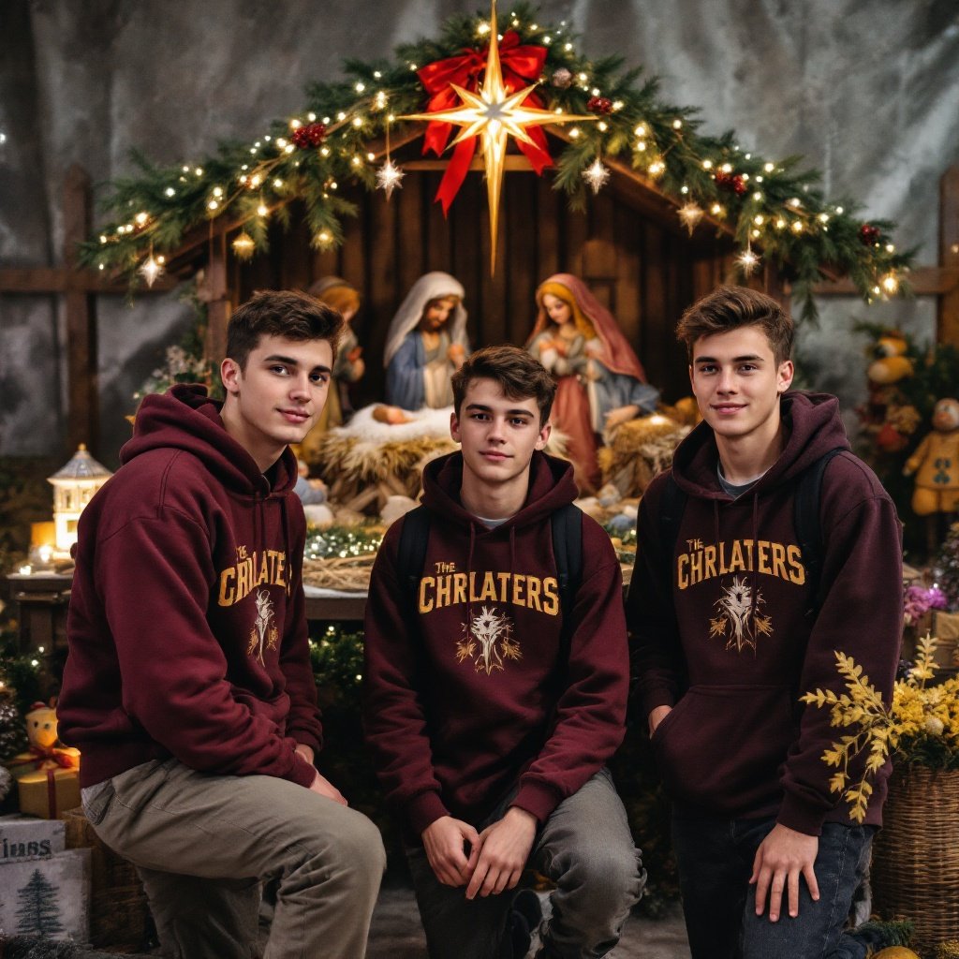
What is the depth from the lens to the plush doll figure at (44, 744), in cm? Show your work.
Edges: (44, 705), (44, 771)
Real size across the view ≈ 21.5 cm
Size in the image = 771 − 705 = 66 px
Focal length ≈ 1080 px
Distance from the camera = focal length × real size / size in the image = 1080 × 21.5 / 66 = 351.8 cm
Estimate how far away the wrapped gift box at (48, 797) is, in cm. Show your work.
Edges: (17, 793), (80, 793)
Real size across the view ≈ 19.1 cm
Size in the image = 80 − 17 = 63 px
Distance from the camera = focal length × real size / size in the image = 1080 × 19.1 / 63 = 327.4 cm
